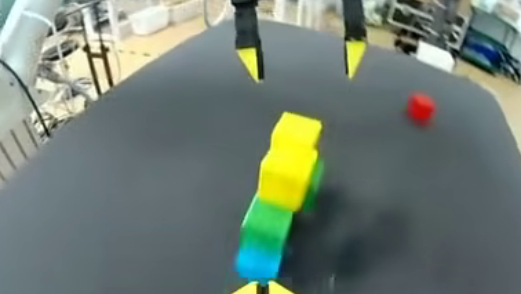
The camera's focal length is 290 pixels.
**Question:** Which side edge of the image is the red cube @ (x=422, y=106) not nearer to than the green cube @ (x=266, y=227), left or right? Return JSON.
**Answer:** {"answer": "left"}

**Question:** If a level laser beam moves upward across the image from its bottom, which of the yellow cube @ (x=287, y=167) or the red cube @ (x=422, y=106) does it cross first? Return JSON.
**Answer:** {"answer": "the yellow cube"}

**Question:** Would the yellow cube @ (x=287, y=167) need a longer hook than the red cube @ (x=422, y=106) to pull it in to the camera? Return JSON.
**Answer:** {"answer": "no"}

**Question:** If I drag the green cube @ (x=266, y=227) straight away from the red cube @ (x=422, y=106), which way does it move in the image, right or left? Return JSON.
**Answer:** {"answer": "left"}

